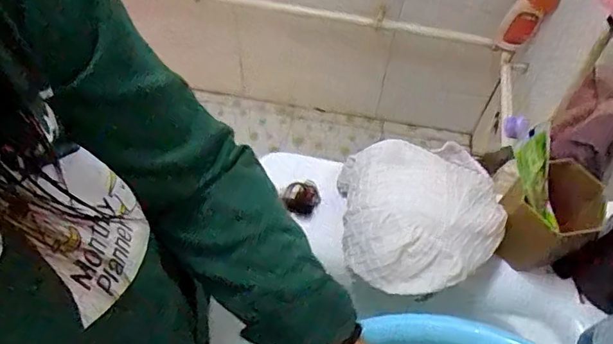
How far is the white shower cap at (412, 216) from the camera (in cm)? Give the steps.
Endpoints: (342, 218), (507, 216)
True span ≈ 15.5 cm
Span in pixels = √((507 - 342)² + (218 - 216)²) = 165 px
Focal length ≈ 510 px
Distance = focal length · true span / span in pixels = 510 · 15.5 / 165 = 47.9 cm
